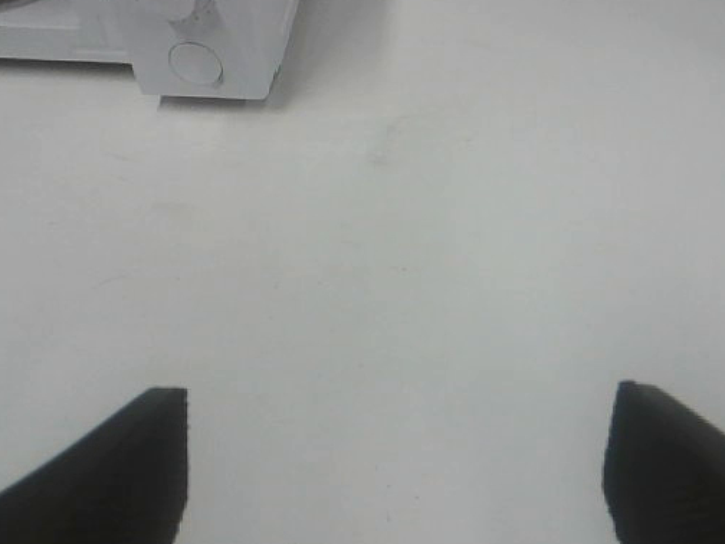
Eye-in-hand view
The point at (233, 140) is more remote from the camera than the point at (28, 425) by 0.130m.
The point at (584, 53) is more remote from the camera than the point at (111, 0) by 0.097m.
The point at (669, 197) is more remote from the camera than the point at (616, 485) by 0.350m.
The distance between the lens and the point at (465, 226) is 0.460m.
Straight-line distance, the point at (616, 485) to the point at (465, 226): 0.349m.
